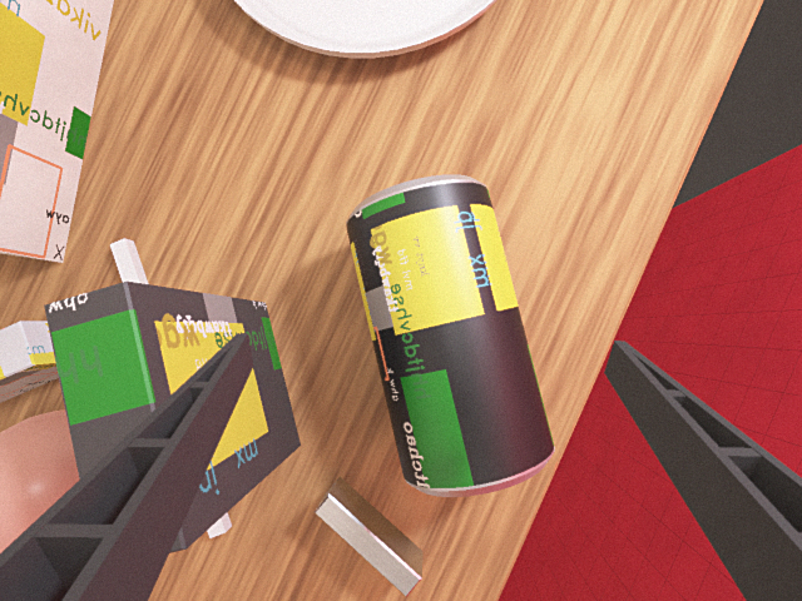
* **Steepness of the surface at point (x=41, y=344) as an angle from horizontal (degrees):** 90
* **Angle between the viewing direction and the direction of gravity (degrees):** 5
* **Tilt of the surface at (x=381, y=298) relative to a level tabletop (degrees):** 44
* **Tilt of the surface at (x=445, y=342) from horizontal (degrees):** 4
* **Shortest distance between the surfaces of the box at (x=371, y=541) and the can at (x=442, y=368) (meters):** 0.033
